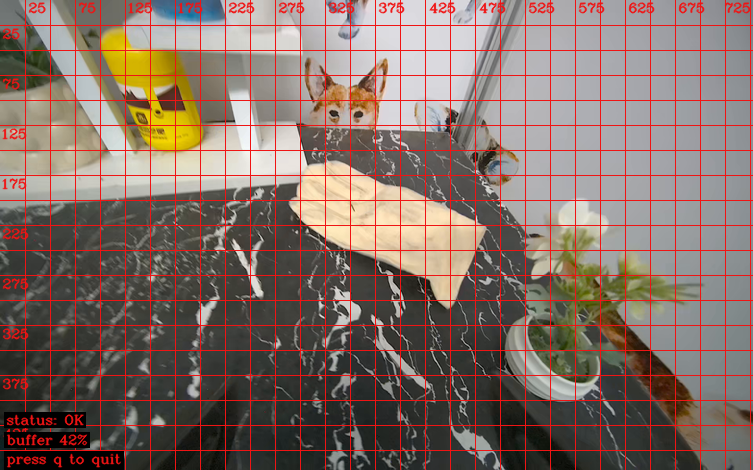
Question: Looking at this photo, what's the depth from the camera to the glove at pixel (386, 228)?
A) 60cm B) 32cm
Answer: B

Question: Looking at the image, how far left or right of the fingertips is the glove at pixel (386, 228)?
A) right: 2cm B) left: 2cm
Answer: A

